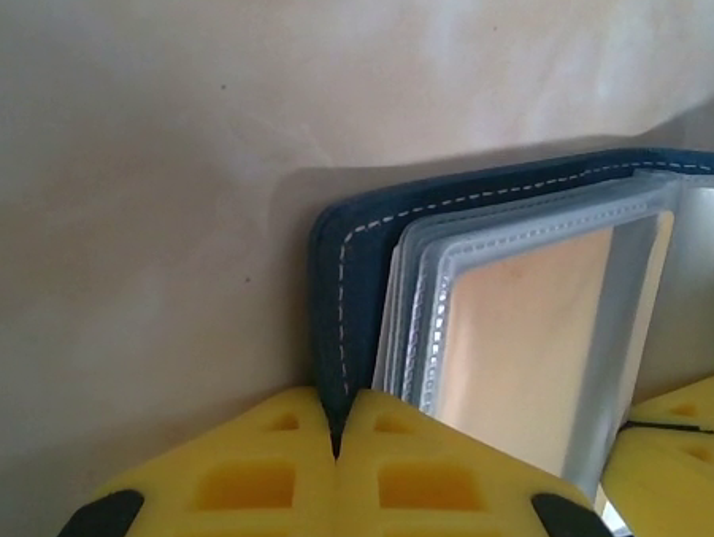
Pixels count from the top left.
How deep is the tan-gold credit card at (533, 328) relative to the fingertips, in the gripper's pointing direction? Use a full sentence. Depth-wise, along the approach, the tan-gold credit card at (533, 328) lies in front of the fingers by 15 mm.
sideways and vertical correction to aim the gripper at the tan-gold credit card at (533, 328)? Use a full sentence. Getting the TCP in line with the tan-gold credit card at (533, 328) takes 33 mm to the right and 7 mm up.
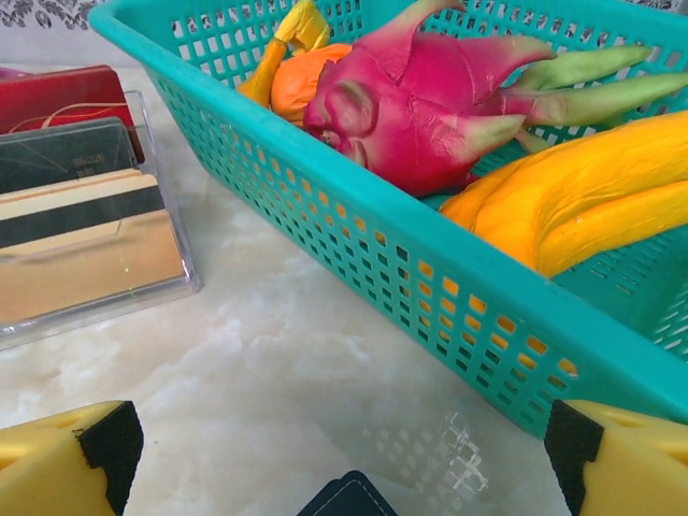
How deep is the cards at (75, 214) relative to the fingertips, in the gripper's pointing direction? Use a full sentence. Depth-wise, along the approach, the cards at (75, 214) lies in front of the fingers by 127 mm.
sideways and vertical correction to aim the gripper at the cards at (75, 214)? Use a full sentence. Getting the TCP in line with the cards at (75, 214) takes 131 mm to the left and 4 mm up.
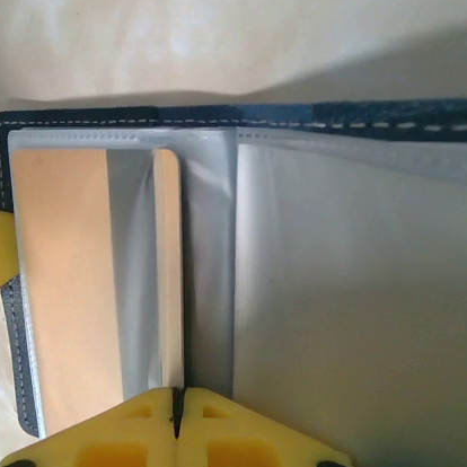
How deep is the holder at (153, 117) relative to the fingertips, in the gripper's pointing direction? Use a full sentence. Depth-wise, along the approach, the holder at (153, 117) lies in front of the fingers by 30 mm.
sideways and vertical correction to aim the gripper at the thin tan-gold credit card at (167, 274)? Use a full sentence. Getting the TCP in line with the thin tan-gold credit card at (167, 274) takes 2 mm to the left and 27 mm up.
